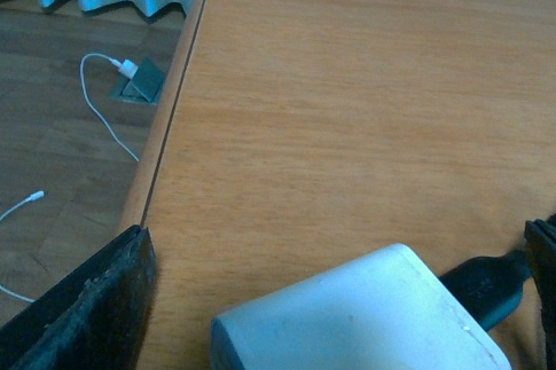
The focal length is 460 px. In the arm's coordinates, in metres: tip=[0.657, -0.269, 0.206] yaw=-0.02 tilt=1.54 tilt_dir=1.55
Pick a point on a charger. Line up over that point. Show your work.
Charger: at (359, 345)
Where the gripper would land: (328, 258)
Gap right in the image ~ 0.005 m
Gap up in the image ~ -0.021 m
Image right, in the arm's axes = (cos(yaw), sin(yaw)) = (cos(-0.02), sin(-0.02)) = (1.000, -0.020)
Image up, in the arm's axes = (-sin(yaw), cos(yaw)) = (0.020, 1.000)
Move = gap right * image right + gap up * image up = 0.005 * (1.000, -0.020) + (-0.021) * (0.020, 1.000) = (0.005, -0.021) m
New position = tip + move = (0.657, -0.269) + (0.005, -0.021) = (0.662, -0.290) m
Length of the move = sqrt(0.005**2 + (-0.021)**2) = 0.022 m
Lined up to begin with (within 0.02 m)? 0.022 >= 0.02, so no
